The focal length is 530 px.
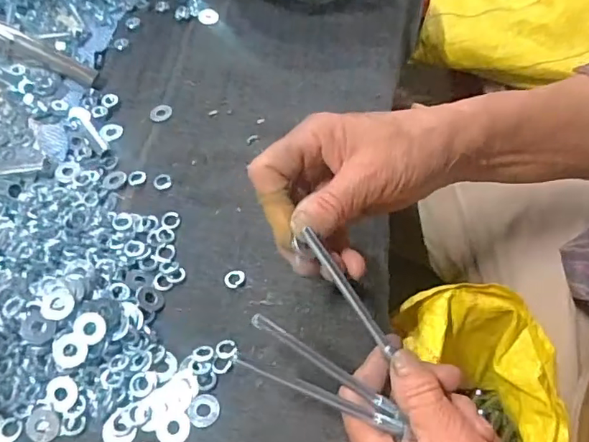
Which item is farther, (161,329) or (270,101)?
(270,101)

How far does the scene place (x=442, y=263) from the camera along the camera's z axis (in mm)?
531

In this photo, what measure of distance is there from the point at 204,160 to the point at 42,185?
0.391ft

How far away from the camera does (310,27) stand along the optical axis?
0.51m

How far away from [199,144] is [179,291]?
130mm

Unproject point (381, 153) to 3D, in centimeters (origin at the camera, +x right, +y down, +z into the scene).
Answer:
(4.7, -3.6, 28.4)

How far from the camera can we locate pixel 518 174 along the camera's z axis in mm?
341

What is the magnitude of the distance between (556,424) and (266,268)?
0.929 ft

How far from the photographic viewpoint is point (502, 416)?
0.55 m

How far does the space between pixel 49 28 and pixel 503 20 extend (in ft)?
1.81

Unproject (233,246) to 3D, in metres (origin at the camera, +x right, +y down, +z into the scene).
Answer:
(-0.043, 0.018, 0.370)

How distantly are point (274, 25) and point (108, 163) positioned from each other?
0.22m

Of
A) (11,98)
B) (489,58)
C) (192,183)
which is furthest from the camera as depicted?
(489,58)

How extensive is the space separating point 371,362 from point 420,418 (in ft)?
0.13

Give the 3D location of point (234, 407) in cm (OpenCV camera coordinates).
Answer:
(-3.5, 10.9, 30.8)

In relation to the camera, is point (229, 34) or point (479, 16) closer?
point (229, 34)

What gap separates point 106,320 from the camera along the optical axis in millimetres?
315

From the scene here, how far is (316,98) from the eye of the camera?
0.45 m

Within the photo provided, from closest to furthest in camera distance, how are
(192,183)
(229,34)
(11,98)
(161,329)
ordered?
(161,329), (192,183), (11,98), (229,34)

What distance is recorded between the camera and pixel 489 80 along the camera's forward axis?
72.5cm

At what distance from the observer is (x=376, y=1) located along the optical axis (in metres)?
0.53

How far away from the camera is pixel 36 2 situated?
51.3 centimetres

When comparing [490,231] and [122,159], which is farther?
[490,231]
